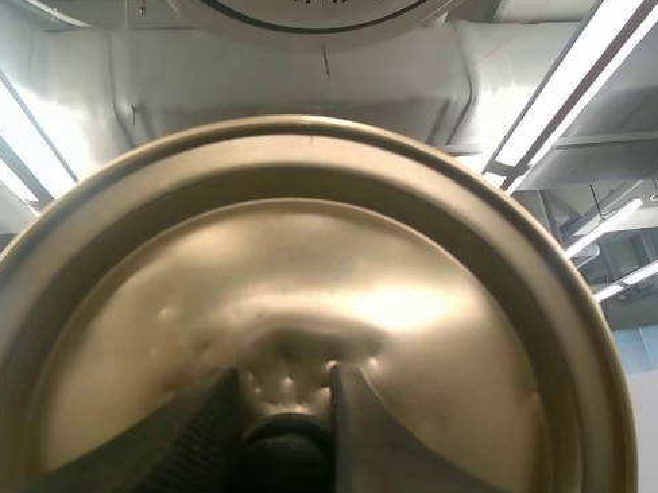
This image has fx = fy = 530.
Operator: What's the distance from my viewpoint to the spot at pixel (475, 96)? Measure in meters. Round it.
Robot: 2.10
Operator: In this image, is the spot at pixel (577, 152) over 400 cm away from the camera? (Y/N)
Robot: N
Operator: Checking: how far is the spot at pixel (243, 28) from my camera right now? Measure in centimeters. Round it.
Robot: 137
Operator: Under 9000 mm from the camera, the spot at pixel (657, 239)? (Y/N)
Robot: Y
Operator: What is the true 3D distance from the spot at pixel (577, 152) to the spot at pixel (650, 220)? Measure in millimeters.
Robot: 1667
